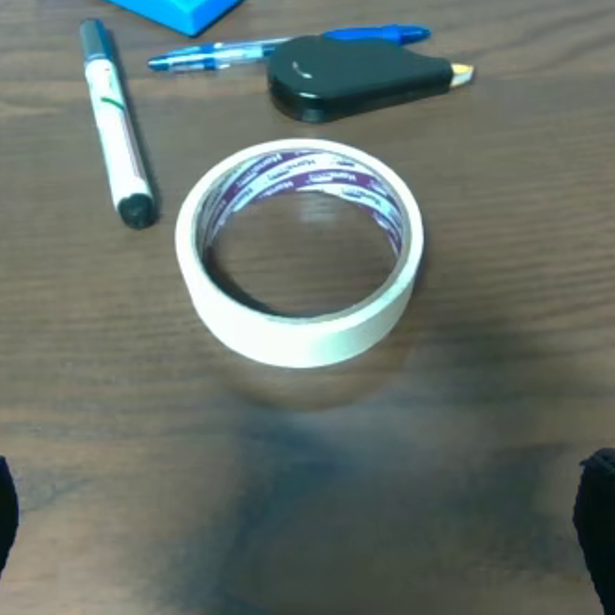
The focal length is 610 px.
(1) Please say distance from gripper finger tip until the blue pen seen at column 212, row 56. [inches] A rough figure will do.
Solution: 10 in away.
